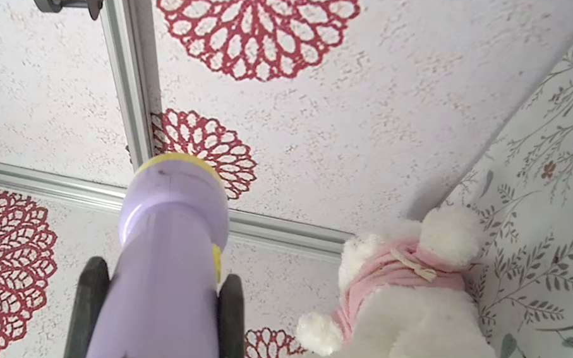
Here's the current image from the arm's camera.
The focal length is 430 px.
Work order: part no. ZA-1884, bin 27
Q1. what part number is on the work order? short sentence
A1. The part number is ZA-1884.

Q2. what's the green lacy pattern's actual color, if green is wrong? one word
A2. Red

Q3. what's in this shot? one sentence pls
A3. A close-up of a purple and yellow object between two dark gripper fingers, over a pale surface with red lacy patterns and metal strips, with a white and pink plush toy off to one side.

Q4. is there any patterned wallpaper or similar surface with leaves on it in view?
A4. Yes, on the right.

Q5. What's the distance to the surface at x=445, y=228 from the camera position? Report lengths in inches. Use a full sentence.
A5. Along the camera's viewing axis, the surface at x=445, y=228 is 17.6 inches out.

Q6. Could you estimate how far the point at x=158, y=329 is from the camera? Report lengths in inches. Use a full sentence.
A6. The z-distance from the camera to the point at x=158, y=329 is 3.7 inches.

Q7. What distance is the surface at x=95, y=264 from the camera at? Report lengths in inches. Use a full sentence.
A7. The surface at x=95, y=264 has a depth from the camera of 4.5 inches.

